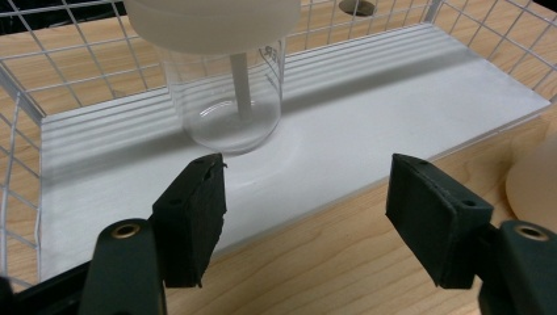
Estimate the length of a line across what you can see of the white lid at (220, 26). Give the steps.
True size ≈ 7.3 cm
Edges: (133, 26), (293, 26)
Size in the image = 293 − 133 = 160 px
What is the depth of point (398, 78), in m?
0.259
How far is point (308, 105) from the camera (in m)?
0.231
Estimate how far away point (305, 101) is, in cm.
23.4
